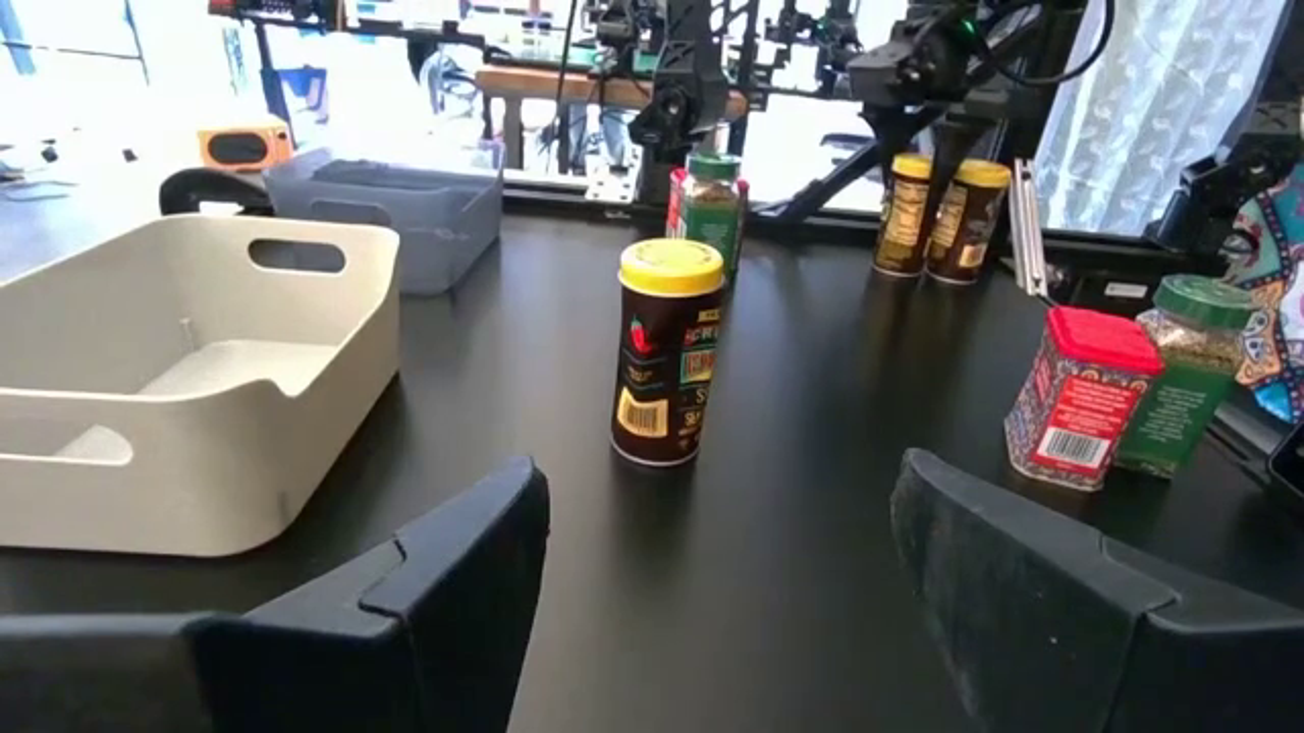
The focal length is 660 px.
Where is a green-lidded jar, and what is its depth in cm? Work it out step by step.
Location: (708, 224)
Edge pixels: (679, 210), (741, 220)
Span in the image = √((741 − 679)² + (220 − 210)²) = 63 px
Actual span ≈ 5.4 cm
Distance = focal length × actual span ÷ span in the image = 660 × 5.4 ÷ 63 = 56.6 cm
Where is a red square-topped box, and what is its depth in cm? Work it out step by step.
Location: (1097, 365)
Edge pixels: (1048, 482), (1115, 315)
Span in the image = √((1115 − 1048)² + (482 − 315)²) = 180 px
Actual span ≈ 9.9 cm
Distance = focal length × actual span ÷ span in the image = 660 × 9.9 ÷ 180 = 36.3 cm
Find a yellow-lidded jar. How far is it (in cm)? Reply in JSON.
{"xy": [673, 267], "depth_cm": 31.3}
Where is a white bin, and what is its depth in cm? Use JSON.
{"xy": [200, 365], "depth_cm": 40.9}
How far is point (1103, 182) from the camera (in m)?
2.567
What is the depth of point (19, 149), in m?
0.766
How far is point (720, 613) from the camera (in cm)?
29.3
